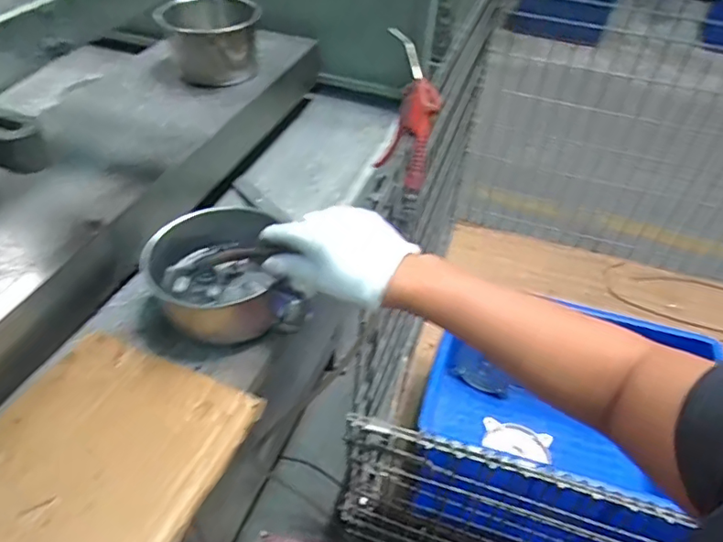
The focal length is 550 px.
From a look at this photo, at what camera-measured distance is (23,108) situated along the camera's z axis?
1013mm

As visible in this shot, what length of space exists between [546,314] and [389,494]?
68.2 centimetres

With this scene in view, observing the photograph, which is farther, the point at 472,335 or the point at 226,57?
the point at 226,57

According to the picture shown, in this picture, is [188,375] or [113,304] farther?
[113,304]

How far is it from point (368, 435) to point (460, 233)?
858 millimetres

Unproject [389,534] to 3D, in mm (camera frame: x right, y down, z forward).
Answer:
(53, 503, 1044)

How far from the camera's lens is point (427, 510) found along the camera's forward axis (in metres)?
0.98

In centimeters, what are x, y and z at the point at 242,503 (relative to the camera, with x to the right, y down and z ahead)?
(-21.7, 42.2, 99.3)

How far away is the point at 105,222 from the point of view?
601 millimetres

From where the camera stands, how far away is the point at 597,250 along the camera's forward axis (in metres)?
1.64

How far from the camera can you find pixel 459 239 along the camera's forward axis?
5.097ft

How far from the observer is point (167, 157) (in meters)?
0.69

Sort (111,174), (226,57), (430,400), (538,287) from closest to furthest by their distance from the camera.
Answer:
(111,174)
(226,57)
(430,400)
(538,287)

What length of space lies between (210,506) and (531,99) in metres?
1.17

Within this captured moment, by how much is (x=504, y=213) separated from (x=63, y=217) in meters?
1.31

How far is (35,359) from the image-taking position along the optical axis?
21.77 inches

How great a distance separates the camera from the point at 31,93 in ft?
3.40

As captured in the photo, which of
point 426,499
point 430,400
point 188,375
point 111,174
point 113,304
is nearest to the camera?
point 188,375

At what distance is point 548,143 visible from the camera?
58.10 inches

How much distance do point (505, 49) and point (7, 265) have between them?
123.4 centimetres

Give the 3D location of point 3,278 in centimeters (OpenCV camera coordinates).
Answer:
(-35.6, 0.8, 54.2)

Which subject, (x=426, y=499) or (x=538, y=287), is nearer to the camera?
(x=426, y=499)

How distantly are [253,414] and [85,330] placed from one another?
0.710ft
